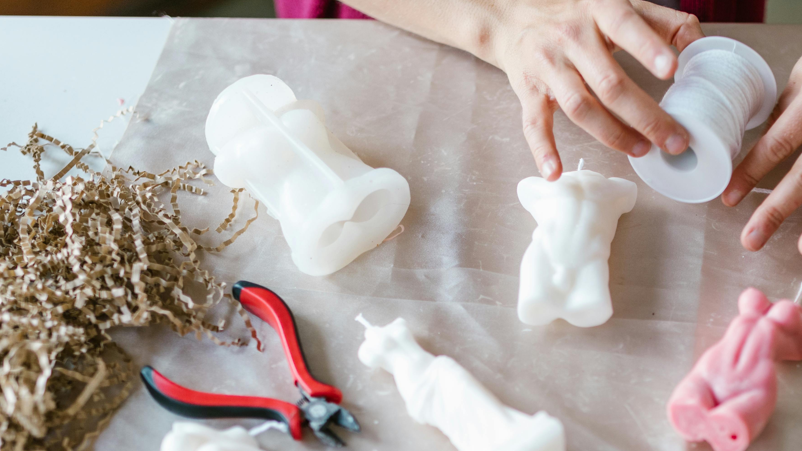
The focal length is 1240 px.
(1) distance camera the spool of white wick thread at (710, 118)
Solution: Maybe 64.6 cm.
